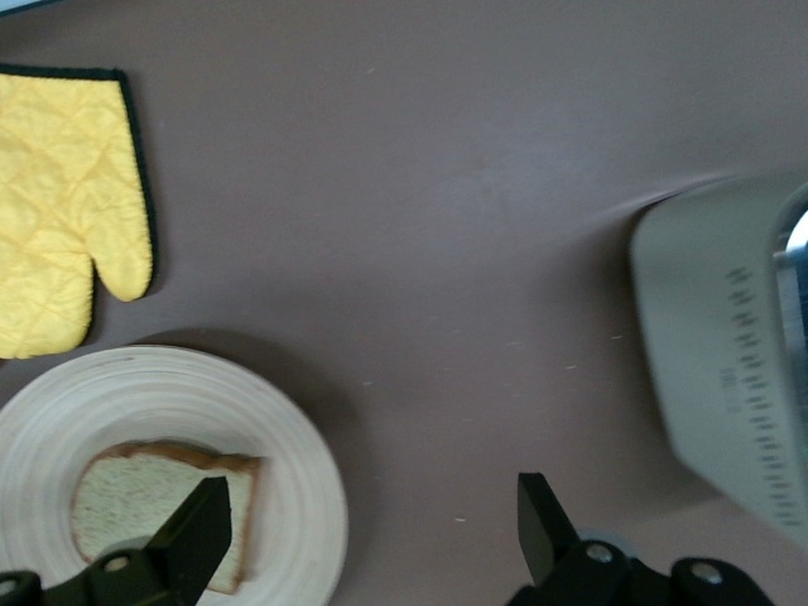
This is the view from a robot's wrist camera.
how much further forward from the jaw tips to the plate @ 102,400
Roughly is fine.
9 in
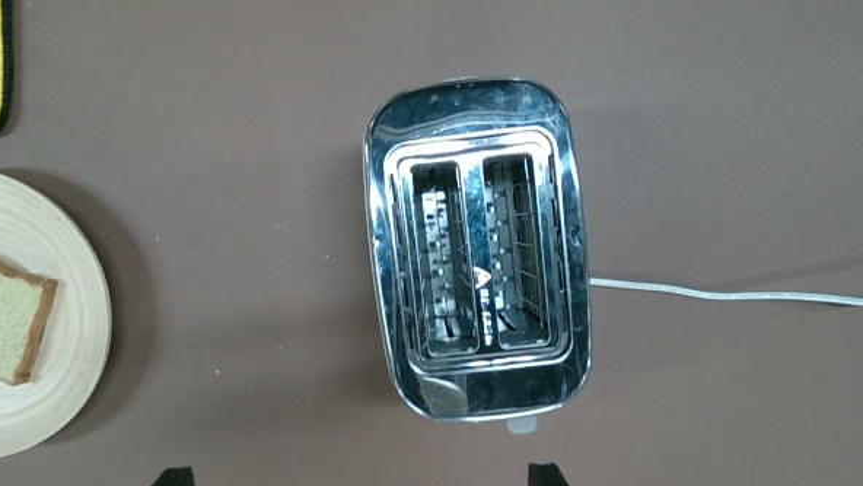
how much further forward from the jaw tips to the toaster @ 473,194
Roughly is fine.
10 in
